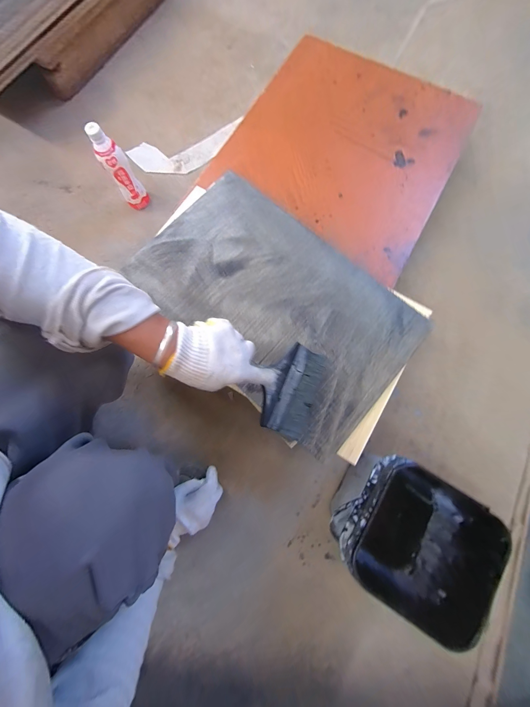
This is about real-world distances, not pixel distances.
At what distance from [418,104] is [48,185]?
1084 mm

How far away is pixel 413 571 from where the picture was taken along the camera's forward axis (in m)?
0.479

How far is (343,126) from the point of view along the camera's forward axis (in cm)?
64.5

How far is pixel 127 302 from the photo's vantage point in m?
0.288

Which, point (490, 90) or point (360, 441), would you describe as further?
point (490, 90)

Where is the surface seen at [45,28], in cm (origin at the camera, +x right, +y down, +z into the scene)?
(-59.5, -88.3, 67.0)

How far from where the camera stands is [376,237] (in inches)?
23.07

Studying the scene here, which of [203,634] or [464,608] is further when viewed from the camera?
[203,634]

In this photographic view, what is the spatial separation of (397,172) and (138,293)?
2.316 feet

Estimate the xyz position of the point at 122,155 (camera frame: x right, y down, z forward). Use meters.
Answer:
(-0.354, -0.490, 0.610)

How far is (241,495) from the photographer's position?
57.1 cm

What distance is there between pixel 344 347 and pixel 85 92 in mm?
1172

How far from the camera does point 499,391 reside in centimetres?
60.7

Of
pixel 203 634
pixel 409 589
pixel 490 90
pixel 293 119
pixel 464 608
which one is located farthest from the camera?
pixel 490 90

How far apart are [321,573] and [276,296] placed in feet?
1.991

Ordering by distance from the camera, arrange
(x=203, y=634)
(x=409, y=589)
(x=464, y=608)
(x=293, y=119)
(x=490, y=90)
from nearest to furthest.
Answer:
1. (x=464, y=608)
2. (x=409, y=589)
3. (x=203, y=634)
4. (x=293, y=119)
5. (x=490, y=90)

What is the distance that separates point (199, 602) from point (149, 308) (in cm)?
63.2

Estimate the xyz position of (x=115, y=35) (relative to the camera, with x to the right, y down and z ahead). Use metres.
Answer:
(-0.496, -1.054, 0.816)

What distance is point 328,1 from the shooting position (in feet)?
3.076

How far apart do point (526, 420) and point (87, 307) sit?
0.889 metres

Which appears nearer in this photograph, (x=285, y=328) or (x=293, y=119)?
(x=285, y=328)

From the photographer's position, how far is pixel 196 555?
0.548 meters

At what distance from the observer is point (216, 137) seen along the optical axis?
0.776 m
